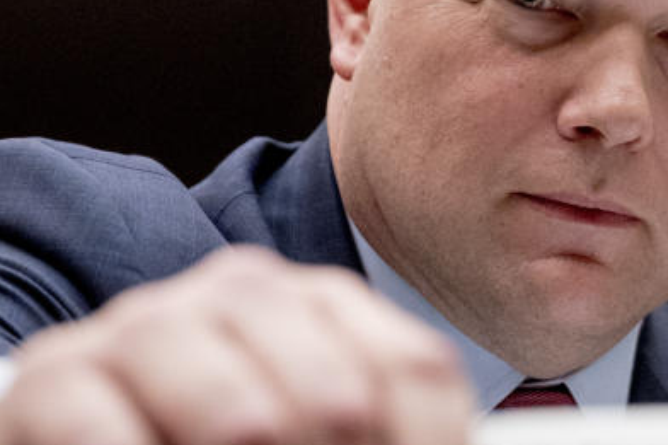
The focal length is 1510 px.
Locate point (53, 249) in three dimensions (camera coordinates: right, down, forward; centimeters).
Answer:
(-14, 1, 76)

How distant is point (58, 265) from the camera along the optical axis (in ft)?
2.49

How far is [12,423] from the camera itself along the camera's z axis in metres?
0.37

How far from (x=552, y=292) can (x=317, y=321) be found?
1.42ft

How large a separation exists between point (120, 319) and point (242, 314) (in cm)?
3

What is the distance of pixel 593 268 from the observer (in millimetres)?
763

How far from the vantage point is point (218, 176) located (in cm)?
93

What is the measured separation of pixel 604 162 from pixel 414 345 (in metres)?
0.41

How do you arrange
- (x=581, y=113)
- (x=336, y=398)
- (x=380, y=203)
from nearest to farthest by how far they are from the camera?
(x=336, y=398), (x=581, y=113), (x=380, y=203)

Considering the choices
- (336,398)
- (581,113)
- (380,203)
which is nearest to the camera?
(336,398)

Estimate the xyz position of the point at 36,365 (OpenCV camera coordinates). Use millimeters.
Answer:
(-69, 33, 364)

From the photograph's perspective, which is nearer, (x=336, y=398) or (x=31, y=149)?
(x=336, y=398)

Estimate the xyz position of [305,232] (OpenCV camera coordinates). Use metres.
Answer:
(-0.02, 0.01, 0.89)

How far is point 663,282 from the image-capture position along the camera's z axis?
0.81 meters

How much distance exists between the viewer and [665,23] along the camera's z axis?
75 centimetres

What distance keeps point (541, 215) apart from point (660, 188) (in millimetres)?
67

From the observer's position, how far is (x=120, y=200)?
0.81 meters

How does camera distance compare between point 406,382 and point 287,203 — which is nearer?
point 406,382

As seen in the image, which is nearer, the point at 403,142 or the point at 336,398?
the point at 336,398

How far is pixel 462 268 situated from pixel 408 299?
0.07 m

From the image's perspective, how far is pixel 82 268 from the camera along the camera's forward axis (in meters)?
0.76

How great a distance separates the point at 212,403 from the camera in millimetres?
331

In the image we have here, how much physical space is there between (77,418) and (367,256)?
55cm
